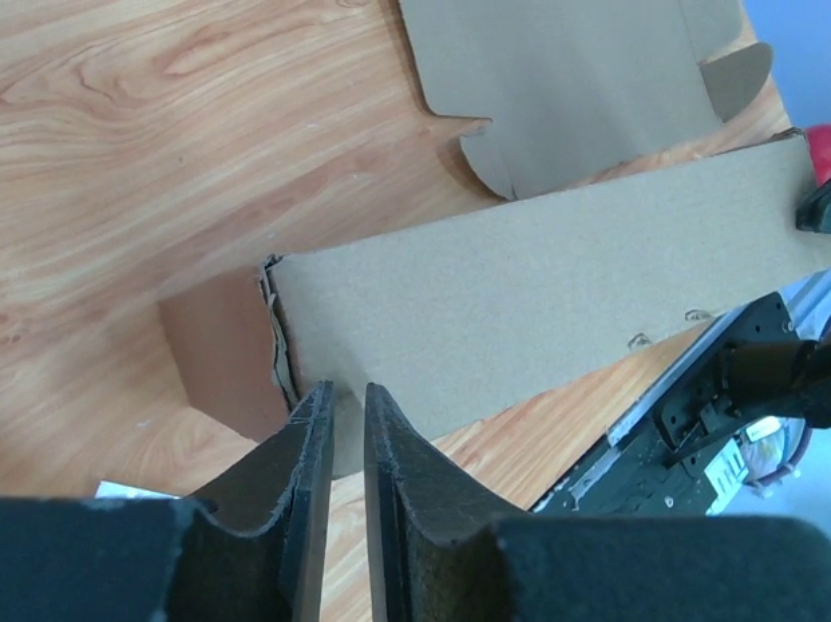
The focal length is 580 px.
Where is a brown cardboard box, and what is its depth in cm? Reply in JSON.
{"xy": [469, 308], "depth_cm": 17.5}
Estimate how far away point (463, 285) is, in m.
0.174
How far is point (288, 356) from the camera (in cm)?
15.6
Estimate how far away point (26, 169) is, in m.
0.287
